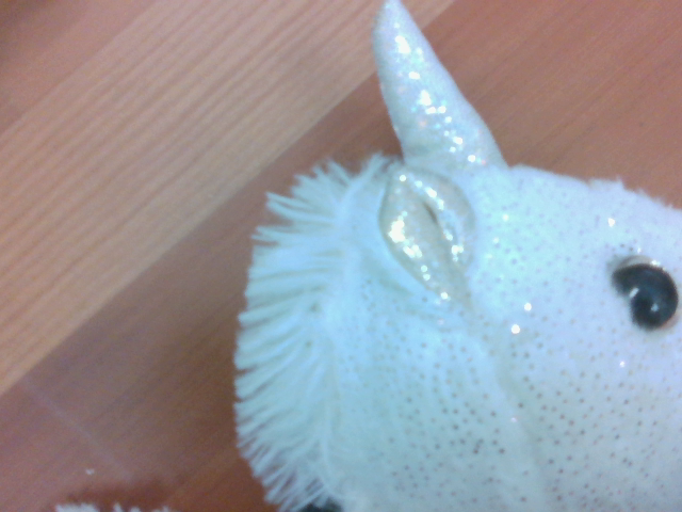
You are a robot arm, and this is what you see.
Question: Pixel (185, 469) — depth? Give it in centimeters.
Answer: 19.4 cm

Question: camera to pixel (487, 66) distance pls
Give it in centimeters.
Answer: 20.1 cm

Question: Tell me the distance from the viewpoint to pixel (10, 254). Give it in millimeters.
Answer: 194 mm

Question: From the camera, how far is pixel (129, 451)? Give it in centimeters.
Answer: 19.4 cm

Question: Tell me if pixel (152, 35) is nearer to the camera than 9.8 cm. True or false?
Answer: false

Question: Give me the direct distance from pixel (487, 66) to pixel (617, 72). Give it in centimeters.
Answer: 4.1 cm

